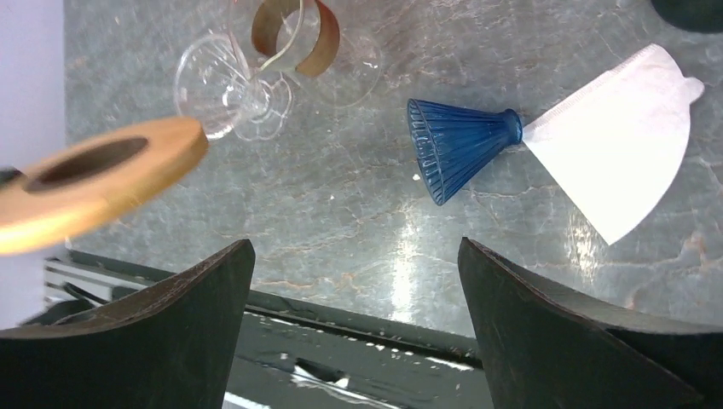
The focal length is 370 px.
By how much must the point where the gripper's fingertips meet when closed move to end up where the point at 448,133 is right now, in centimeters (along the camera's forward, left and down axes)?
(13.6, -7.1, -7.3)

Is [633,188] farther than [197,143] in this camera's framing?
Yes

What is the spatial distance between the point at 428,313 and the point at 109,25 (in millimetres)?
635

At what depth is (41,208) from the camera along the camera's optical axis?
155 mm

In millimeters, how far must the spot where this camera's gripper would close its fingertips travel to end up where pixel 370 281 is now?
252

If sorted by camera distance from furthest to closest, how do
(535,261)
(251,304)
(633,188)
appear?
(251,304) → (535,261) → (633,188)

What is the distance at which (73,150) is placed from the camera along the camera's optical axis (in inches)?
8.50

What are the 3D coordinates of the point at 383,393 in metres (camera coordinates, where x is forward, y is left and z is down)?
(0.389, -0.025, 0.200)

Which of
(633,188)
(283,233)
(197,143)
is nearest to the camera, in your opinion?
(197,143)

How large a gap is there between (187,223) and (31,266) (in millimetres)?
396

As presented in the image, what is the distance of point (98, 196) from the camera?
15.5 cm

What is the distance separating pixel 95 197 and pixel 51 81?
69.3cm

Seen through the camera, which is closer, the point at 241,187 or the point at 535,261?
the point at 535,261

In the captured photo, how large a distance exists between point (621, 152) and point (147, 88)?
588mm

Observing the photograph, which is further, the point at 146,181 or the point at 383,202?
the point at 383,202

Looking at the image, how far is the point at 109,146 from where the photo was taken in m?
0.21

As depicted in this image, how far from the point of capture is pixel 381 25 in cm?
37.5

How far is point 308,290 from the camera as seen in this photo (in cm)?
42.7

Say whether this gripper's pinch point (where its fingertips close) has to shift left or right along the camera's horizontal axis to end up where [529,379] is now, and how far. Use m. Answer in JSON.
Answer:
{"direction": "right", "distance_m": 0.043}

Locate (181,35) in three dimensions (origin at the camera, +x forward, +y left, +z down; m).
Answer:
(0.501, 0.246, -0.234)

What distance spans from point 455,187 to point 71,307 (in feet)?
1.55

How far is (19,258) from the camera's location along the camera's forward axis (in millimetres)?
646

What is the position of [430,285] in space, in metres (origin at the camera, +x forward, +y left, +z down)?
(0.364, -0.070, 0.079)

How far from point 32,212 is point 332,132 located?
0.28 meters

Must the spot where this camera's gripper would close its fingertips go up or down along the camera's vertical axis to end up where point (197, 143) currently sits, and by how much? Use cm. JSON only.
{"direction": "up", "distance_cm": 5.0}

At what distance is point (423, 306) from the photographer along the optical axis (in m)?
0.37

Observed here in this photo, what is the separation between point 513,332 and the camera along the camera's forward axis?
0.318 ft
